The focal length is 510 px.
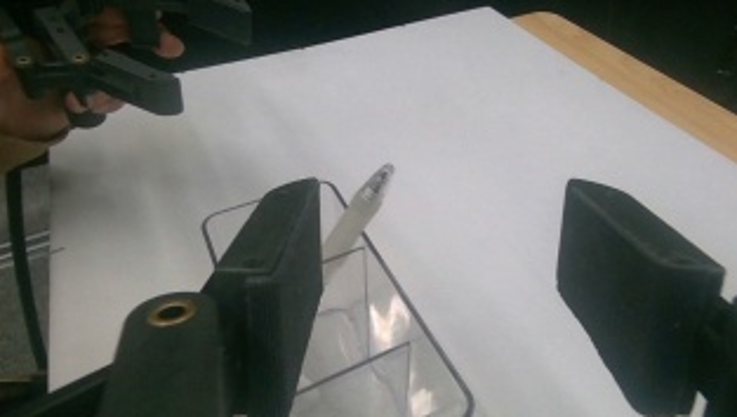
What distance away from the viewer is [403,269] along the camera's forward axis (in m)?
0.336

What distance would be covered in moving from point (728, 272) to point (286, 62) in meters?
0.433

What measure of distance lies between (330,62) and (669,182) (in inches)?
13.41

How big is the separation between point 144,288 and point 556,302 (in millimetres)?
257

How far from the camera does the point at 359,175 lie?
405mm

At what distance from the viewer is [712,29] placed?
1.656m

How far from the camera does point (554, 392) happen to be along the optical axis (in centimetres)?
27.3

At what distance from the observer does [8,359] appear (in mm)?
1001

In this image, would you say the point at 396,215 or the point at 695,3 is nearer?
the point at 396,215

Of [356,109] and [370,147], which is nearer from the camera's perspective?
[370,147]

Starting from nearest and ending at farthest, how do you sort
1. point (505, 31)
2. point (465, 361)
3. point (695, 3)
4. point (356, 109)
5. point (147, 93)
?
point (147, 93), point (465, 361), point (356, 109), point (505, 31), point (695, 3)

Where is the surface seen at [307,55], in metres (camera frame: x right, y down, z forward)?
(-0.066, -0.166, 0.550)

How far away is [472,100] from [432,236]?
18.5 centimetres

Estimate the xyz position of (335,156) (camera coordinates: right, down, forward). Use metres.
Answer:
(-0.027, -0.043, 0.424)

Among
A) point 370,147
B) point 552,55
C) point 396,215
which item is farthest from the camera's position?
point 552,55

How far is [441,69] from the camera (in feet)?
1.727

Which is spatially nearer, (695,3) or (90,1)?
(90,1)

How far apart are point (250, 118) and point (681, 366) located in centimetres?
43.3

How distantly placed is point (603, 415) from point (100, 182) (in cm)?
37.9

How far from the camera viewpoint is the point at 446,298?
0.319 m

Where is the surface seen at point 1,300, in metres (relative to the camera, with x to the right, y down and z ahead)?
(-0.770, 0.192, 1.104)

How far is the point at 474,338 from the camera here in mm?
298

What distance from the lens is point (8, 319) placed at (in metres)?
1.067
